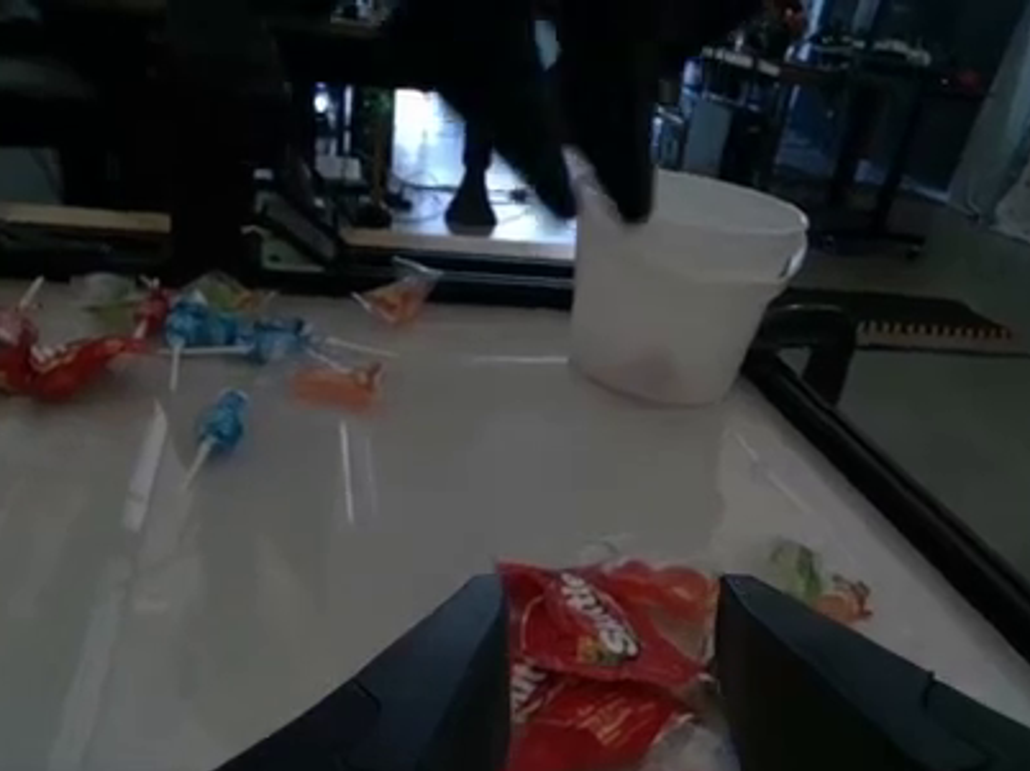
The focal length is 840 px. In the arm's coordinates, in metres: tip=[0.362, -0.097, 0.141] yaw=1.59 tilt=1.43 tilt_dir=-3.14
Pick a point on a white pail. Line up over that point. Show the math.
White pail: pixel (685, 283)
Where the gripper would land: below the picture
Offset right in the picture ≈ 0.074 m
Offset up in the picture ≈ 0.364 m
Picture right, in the arm's axes = (cos(yaw), sin(yaw)) = (cos(1.59), sin(1.59)) = (-0.019, 1.000)
Picture up, in the arm's axes = (-sin(yaw), cos(yaw)) = (-1.000, -0.019)
Move = offset right · picture right + offset up · picture up = 0.074 · (-0.019, 1.000) + 0.364 · (-1.000, -0.019) = (-0.365, 0.067) m
Target = tip + move = (0.362, -0.097) + (-0.365, 0.067) = (-0.003, -0.030) m
Length of the move = √((-0.365)² + 0.067²) = 0.371 m
Already lined up (within 0.02 m)? 0.371 ≥ 0.02, so no
